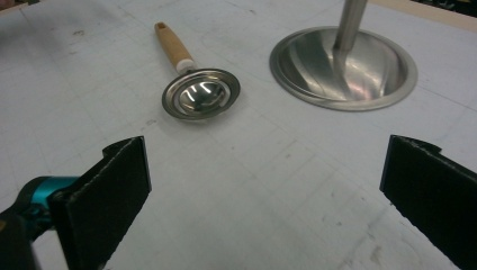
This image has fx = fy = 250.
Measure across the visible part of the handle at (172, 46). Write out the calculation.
Real size ≈ 2.2 cm
Edges: (165, 52), (181, 41)
Size in the image = √((181 - 165)² + (52 - 41)²) = 19 px
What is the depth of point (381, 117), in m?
0.21
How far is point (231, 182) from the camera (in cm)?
17.9
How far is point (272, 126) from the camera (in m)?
0.21
